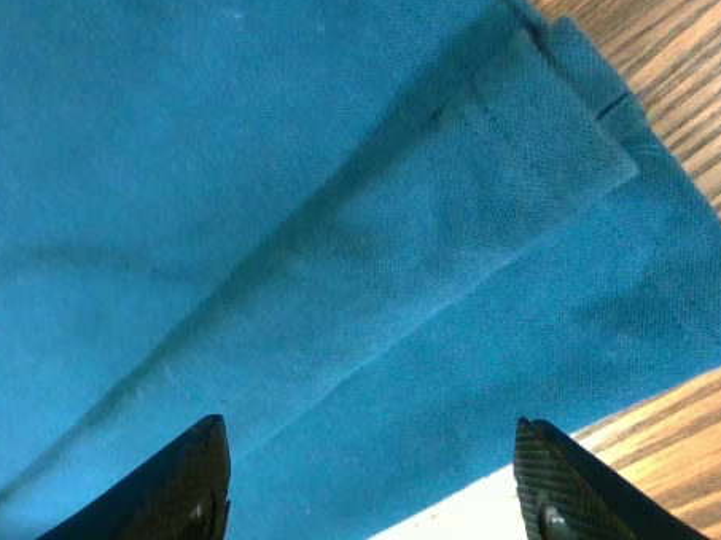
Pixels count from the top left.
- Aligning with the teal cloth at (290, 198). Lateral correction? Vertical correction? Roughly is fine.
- 3 cm left, 2 cm up
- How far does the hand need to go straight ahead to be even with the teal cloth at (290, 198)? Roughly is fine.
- 9 cm
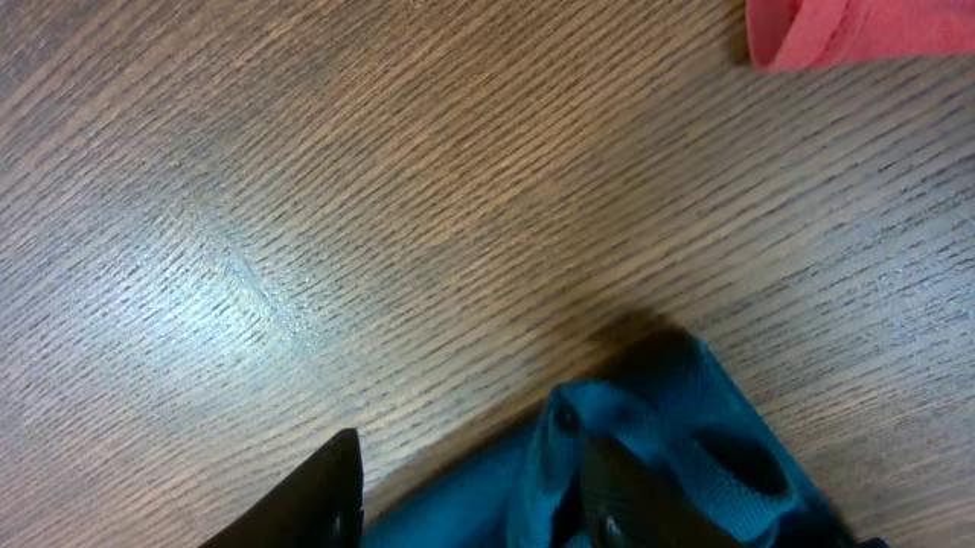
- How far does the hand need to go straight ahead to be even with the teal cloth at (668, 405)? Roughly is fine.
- 2 cm
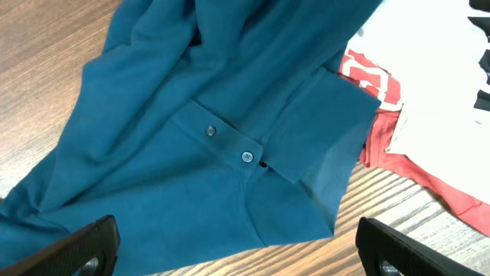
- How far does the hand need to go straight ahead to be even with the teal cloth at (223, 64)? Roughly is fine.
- 20 cm
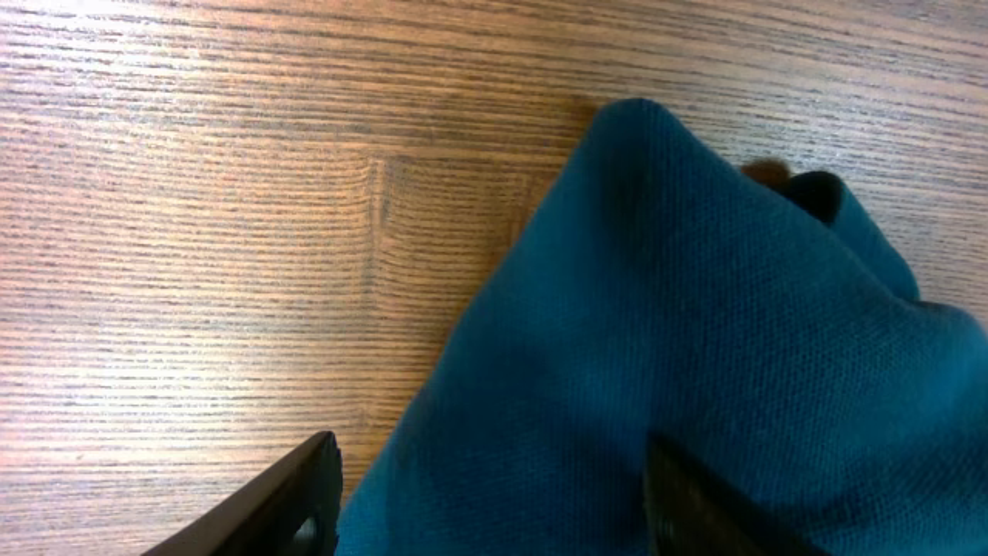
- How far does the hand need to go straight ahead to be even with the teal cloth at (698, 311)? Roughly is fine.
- 1 cm
